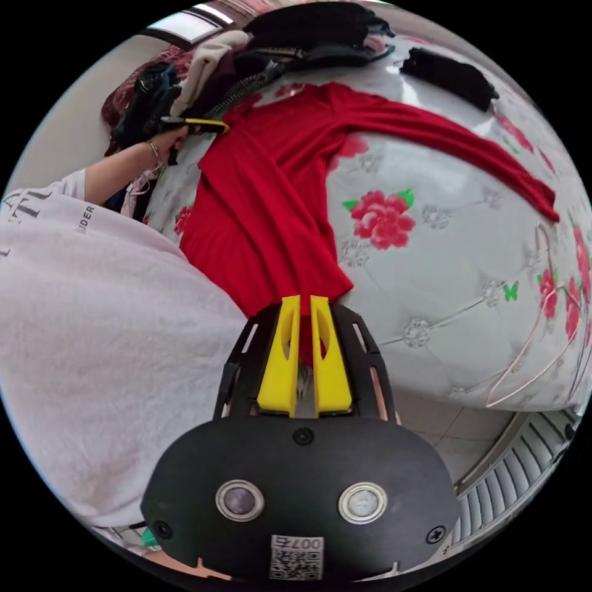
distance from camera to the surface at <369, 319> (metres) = 0.180
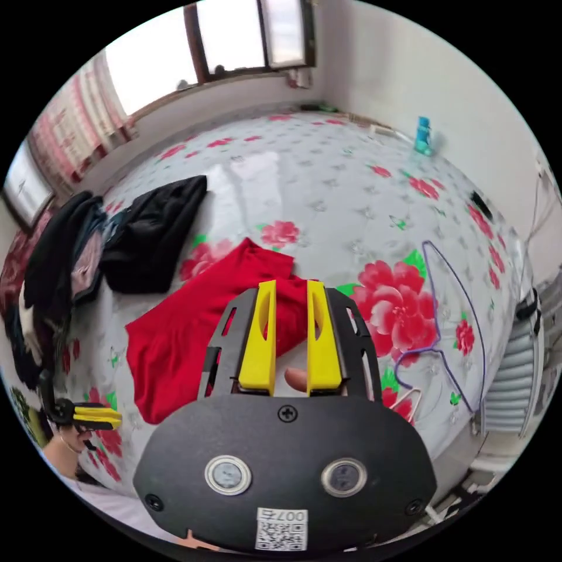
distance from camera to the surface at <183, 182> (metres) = 0.327
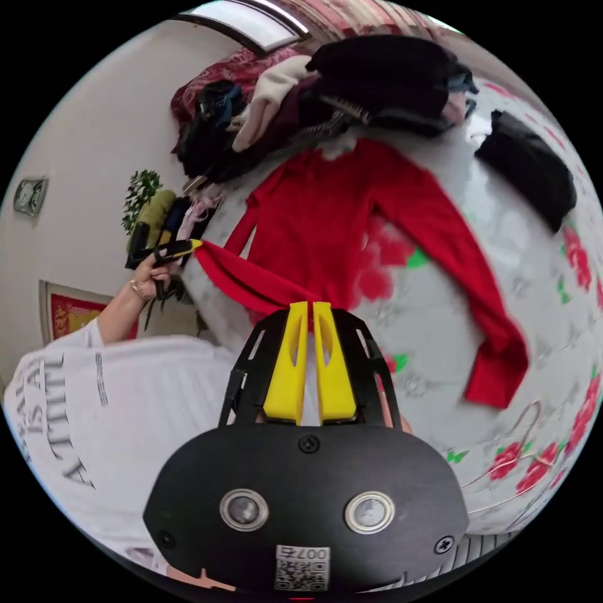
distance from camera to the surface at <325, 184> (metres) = 0.333
